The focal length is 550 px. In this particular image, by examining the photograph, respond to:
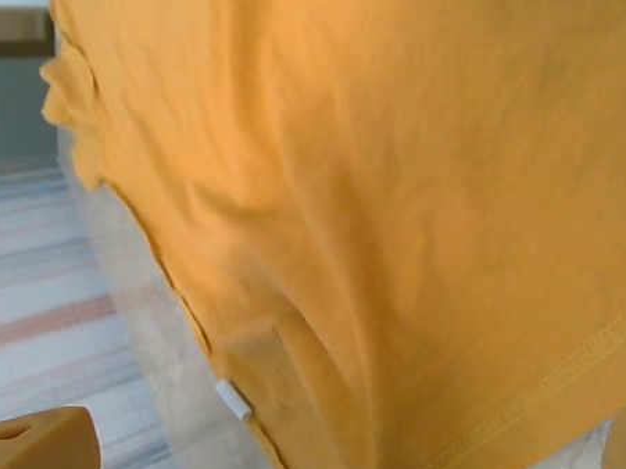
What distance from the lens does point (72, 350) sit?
0.77 meters

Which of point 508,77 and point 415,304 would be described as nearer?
point 508,77

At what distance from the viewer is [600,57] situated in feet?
0.46

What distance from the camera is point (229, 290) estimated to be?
389mm

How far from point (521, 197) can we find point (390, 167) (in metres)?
0.06

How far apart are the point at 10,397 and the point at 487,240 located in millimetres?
716

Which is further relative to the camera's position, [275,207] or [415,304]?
[275,207]

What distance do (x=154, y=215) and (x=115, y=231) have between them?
16.6cm

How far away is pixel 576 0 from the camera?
0.14 m

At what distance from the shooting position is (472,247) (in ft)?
0.63

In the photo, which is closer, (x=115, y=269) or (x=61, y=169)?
(x=115, y=269)

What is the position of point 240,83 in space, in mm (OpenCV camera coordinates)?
(-40, -83, 306)

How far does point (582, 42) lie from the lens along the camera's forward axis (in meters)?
0.14

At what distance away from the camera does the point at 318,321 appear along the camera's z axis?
292mm

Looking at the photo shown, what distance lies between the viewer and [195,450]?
0.58 m

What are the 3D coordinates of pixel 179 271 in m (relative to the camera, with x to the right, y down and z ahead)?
(-0.113, 0.031, 0.473)

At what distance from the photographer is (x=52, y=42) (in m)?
0.80

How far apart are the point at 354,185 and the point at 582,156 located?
10.8cm

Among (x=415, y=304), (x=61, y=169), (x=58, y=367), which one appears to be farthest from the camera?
(x=61, y=169)

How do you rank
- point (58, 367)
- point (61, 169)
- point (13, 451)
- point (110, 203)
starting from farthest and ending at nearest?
point (61, 169), point (58, 367), point (110, 203), point (13, 451)

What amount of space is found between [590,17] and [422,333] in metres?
0.13

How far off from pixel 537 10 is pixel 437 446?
6.72 inches

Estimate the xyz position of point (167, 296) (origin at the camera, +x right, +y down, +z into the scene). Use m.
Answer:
(-0.139, 0.059, 0.532)
